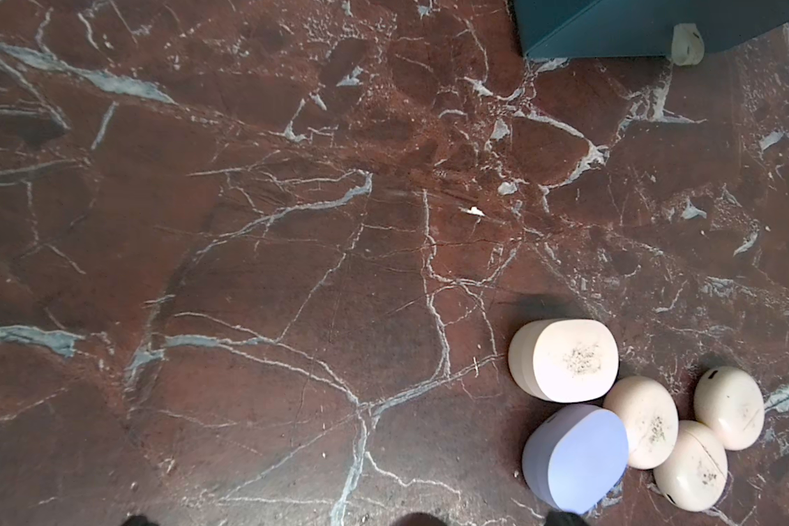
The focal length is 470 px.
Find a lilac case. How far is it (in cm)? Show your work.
Location: (577, 451)
Endpoints: (537, 495), (616, 416)
Span in the image = sqrt((616 - 537)^2 + (495 - 416)^2) = 112 px
Real span: about 6.0 cm
Depth = focal length * real span / span in the image = 470 * 6.0 / 112 = 25.2 cm
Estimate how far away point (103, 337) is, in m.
0.19
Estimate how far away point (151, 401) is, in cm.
19.6
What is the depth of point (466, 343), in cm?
25.4
